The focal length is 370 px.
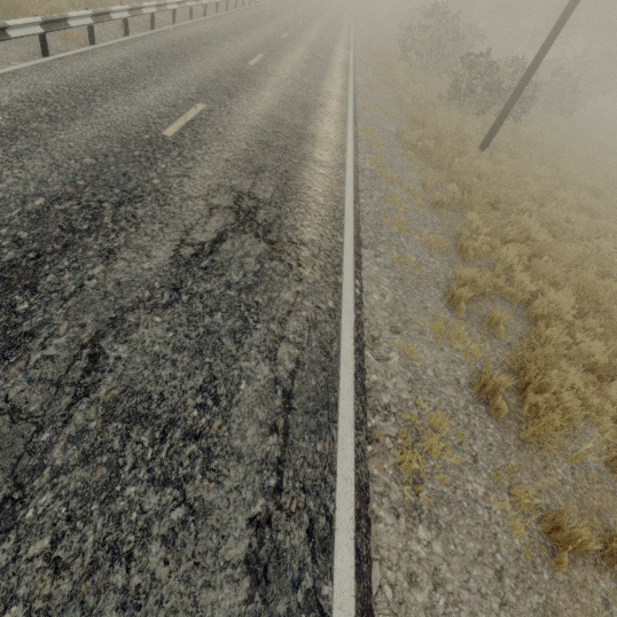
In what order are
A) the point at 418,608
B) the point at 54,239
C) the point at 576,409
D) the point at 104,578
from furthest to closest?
the point at 576,409
the point at 54,239
the point at 418,608
the point at 104,578

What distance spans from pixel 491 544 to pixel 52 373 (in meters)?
4.07

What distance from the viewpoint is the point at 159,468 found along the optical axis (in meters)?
2.83

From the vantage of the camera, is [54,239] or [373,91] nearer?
[54,239]

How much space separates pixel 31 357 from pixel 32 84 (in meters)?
6.76

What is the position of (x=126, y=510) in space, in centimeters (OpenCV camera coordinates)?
(-125, 138, 259)

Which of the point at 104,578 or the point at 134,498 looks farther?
the point at 134,498

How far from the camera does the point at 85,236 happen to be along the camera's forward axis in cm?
427

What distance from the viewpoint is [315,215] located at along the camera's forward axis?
20.5 ft

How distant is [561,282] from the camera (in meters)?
7.11

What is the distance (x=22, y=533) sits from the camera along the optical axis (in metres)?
2.34

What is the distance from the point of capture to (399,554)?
3.07m

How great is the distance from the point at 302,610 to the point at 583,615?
245 cm

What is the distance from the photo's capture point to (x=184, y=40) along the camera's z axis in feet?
40.3

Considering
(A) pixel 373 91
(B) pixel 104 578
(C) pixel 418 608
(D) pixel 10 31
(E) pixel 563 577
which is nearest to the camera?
(B) pixel 104 578

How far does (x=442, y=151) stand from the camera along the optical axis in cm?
1022

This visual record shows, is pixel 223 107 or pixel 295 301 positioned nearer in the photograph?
pixel 295 301

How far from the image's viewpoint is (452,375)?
4693 millimetres

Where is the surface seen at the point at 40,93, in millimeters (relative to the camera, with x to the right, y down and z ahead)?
(-4997, -4026, 6680)

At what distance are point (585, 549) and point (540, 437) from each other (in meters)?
1.05
